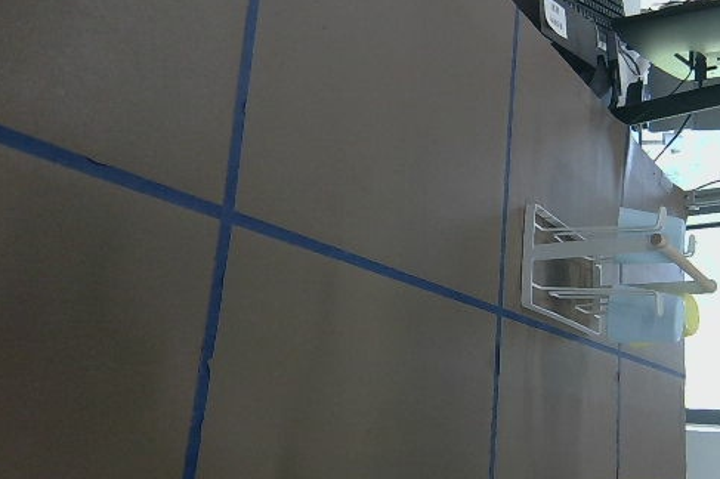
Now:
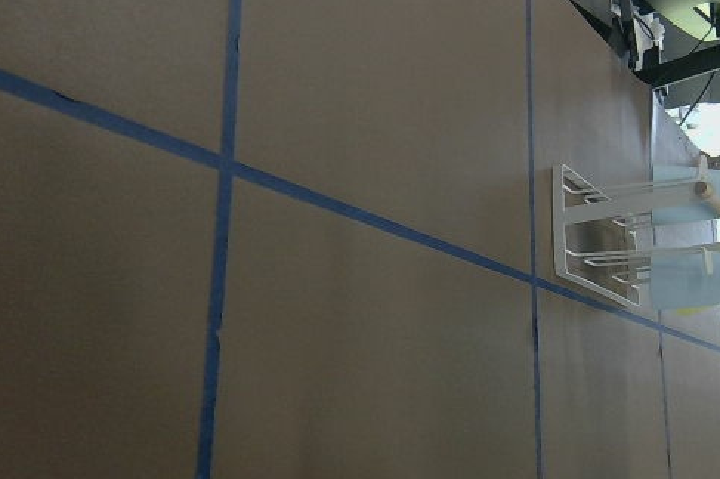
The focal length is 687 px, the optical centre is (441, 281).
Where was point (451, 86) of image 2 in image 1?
[435, 134]
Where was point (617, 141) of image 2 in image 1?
[591, 178]
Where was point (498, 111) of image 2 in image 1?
[478, 156]
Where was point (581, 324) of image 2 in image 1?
[542, 352]
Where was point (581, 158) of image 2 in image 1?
[554, 196]
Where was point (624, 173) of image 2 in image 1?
[595, 209]
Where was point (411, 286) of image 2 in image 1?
[385, 319]
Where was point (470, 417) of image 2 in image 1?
[431, 437]
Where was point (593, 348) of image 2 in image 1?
[552, 373]
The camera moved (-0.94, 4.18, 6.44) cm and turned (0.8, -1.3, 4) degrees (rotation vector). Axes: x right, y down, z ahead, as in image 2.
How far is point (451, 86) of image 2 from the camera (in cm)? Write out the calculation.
Match in image 1: (435, 134)
Lens distortion: small
With the camera's turn undone = (435, 134) rotated by (-0.8, 1.3, -4) degrees = (441, 144)
Shift in y = 144 - 86 = 58 px
Pixels from centre = 144 - 281 = -137 px
Depth = (focal length * move down - pixels from centre * move ahead) / shift = (687 * 4.18 - (-137) * 6.44) / 58 = (2871.66 - (-882.28)) / 58 = 3753.94 / 58 = 64.7 cm
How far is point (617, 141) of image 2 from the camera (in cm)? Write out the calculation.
Match in image 1: (591, 178)
Lens distortion: small
With the camera's turn undone = (591, 178) rotated by (-0.8, 1.3, -4) degrees = (600, 177)
Shift in y = 177 - 141 = 36 px
Pixels from centre = 177 - 281 = -104 px
Depth = (focal length * move down - pixels from centre * move ahead) / shift = (687 * 4.18 - (-104) * 6.44) / 36 = (2871.66 - (-669.76)) / 36 = 3541.42 / 36 = 98.4 cm
